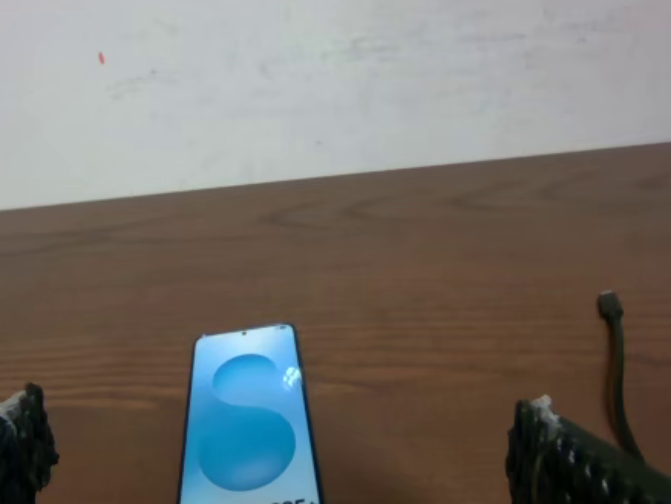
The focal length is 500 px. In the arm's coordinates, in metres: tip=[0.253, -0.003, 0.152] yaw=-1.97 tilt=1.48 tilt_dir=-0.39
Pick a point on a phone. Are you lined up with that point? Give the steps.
Phone: at (252, 480)
Going straight down, the gripper lands: below the picture
Gap right in the picture ~ -0.034 m
Gap up in the picture ~ 0.099 m
Picture right, in the arm's axes = (cos(yaw), sin(yaw)) = (cos(-1.97), sin(-1.97)) = (-0.389, -0.921)
Picture up, in the arm's axes = (-sin(yaw), cos(yaw)) = (0.921, -0.389)
Move = gap right * picture right + gap up * picture up = -0.034 * (-0.389, -0.921) + 0.099 * (0.921, -0.389) = (0.104, -0.007) m
Target = tip + move = (0.253, -0.003) + (0.104, -0.007) = (0.357, -0.010) m
Distance to move = sqrt(0.104**2 + (-0.007)**2) = 0.104 m
Lined up (within 0.02 m)? 0.104 >= 0.02, so no
